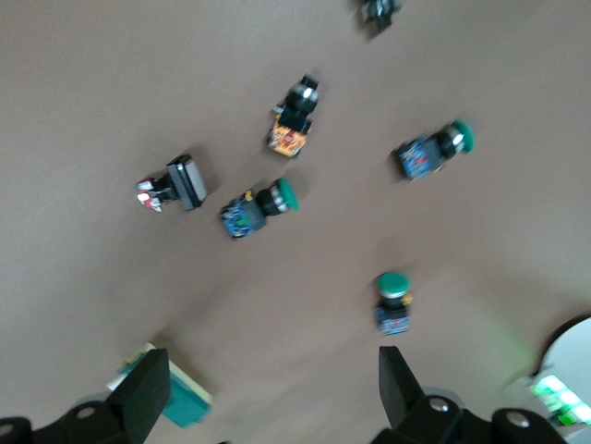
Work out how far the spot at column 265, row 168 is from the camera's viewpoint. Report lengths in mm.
The depth is 383 millimeters.
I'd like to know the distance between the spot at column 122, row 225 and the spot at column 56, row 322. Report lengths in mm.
approx 146 millimeters
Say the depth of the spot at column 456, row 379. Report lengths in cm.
The depth is 55.4 centimeters.
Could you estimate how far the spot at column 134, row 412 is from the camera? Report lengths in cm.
11.8 centimeters.
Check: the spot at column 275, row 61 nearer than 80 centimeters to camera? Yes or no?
Yes
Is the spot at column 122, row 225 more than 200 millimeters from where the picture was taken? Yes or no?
Yes
